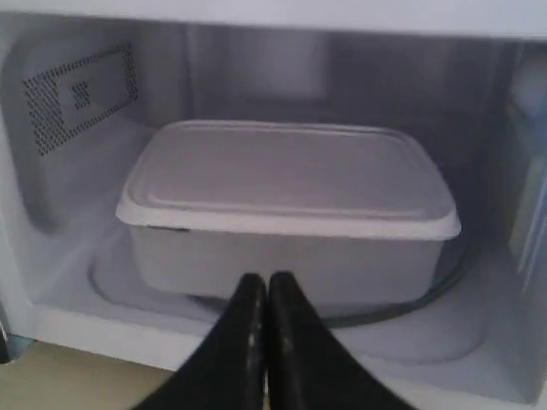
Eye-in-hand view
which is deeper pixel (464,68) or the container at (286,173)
pixel (464,68)
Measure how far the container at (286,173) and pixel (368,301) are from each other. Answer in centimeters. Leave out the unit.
8.9
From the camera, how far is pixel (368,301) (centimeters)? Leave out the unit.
27.9
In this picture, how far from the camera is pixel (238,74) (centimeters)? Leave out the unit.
50.6
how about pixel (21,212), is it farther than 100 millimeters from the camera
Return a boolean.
True
